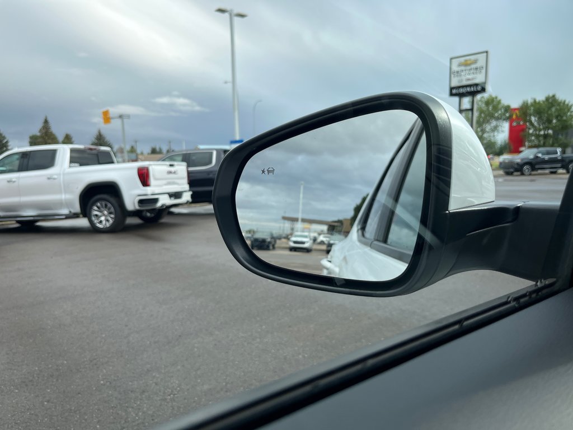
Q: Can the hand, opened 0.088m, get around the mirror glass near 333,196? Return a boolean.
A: False
